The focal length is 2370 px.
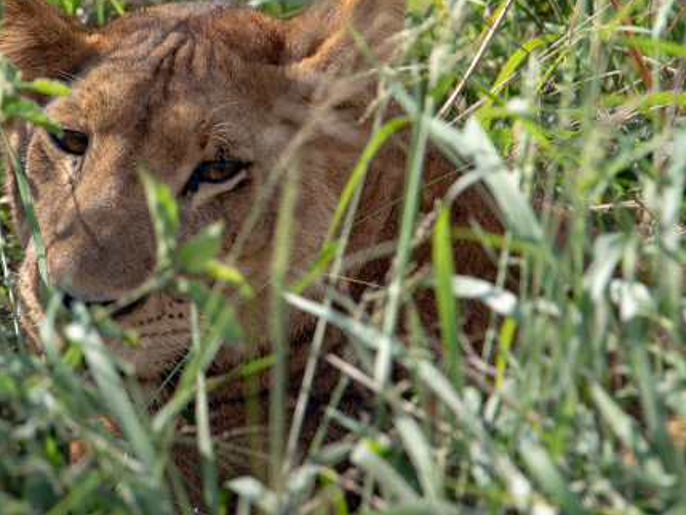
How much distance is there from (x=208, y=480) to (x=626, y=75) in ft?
16.5

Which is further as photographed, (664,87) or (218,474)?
(664,87)

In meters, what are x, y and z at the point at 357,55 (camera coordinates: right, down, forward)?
(0.04, -0.59, 6.89)

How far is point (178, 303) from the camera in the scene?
656 centimetres

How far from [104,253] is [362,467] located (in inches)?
80.9

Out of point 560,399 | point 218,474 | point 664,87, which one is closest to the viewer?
point 560,399

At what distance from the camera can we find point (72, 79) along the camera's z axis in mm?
7149

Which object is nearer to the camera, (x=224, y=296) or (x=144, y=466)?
(x=144, y=466)

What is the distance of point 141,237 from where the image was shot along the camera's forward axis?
629 cm

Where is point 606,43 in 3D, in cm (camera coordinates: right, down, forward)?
(65, -52, 581)

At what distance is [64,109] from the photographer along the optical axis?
6.83 m

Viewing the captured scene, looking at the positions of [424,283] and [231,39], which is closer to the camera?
[424,283]

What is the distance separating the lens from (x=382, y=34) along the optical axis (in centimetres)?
687

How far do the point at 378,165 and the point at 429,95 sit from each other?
2.00 meters

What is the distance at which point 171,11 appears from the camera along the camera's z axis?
758 cm

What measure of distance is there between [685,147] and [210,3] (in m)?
3.73

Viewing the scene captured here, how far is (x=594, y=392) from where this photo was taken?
4.04m

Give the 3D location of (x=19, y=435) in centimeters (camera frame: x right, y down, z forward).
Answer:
(-54, 30, 394)

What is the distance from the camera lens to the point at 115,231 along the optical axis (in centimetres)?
627

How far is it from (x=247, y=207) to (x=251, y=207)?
27 mm

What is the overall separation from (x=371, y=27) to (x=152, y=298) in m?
1.08

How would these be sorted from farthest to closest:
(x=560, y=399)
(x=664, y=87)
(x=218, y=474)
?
1. (x=664, y=87)
2. (x=218, y=474)
3. (x=560, y=399)

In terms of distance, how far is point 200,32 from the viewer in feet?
23.7
